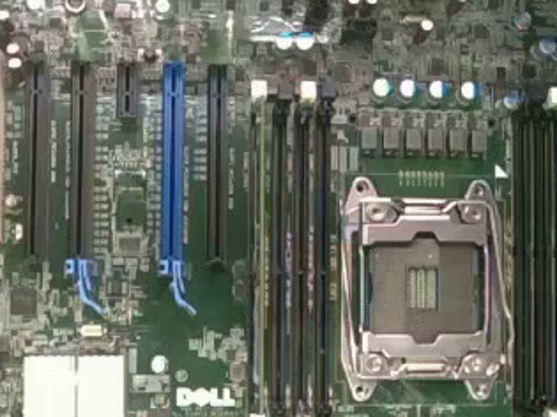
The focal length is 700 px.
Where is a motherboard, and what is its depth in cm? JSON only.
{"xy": [274, 221], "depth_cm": 32.2}
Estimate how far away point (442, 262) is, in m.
0.32
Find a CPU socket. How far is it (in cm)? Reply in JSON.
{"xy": [427, 317], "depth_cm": 32.3}
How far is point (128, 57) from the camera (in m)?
0.32
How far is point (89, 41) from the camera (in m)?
0.32
